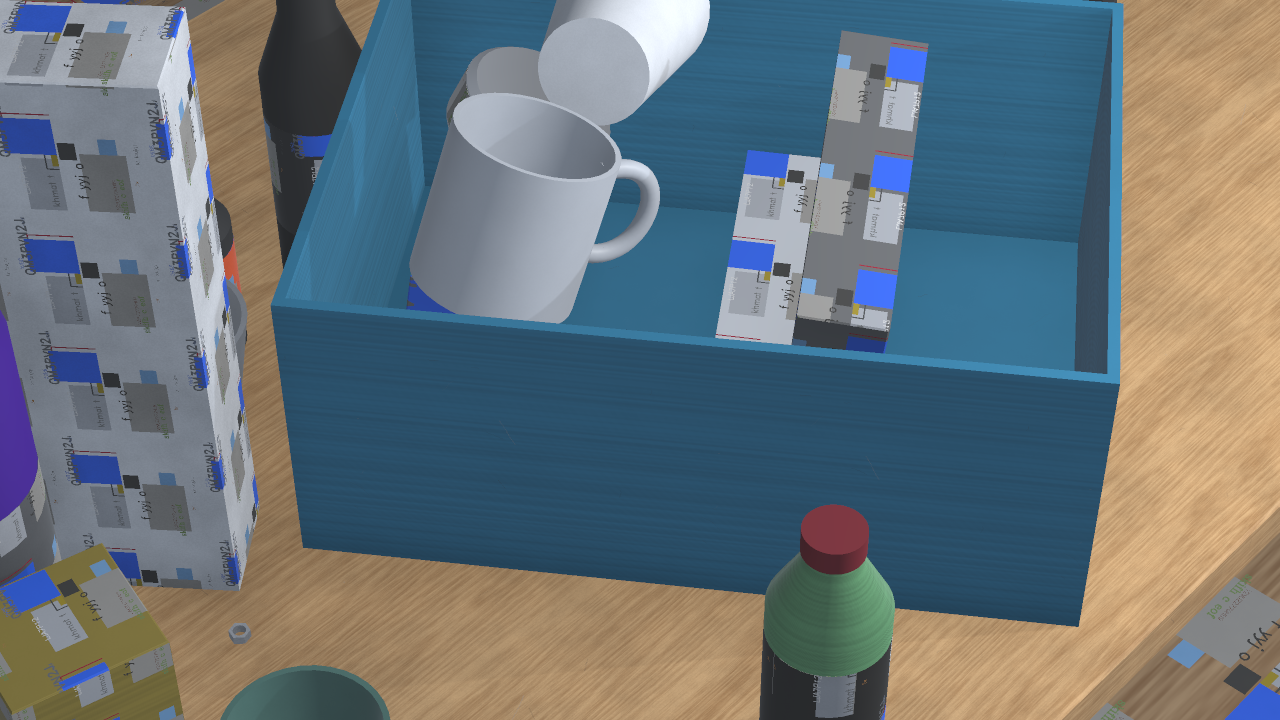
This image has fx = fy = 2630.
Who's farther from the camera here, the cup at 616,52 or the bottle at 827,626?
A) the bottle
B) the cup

B

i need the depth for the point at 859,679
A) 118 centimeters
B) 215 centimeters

A

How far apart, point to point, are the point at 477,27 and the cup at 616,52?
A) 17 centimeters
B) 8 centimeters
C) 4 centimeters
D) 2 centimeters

A

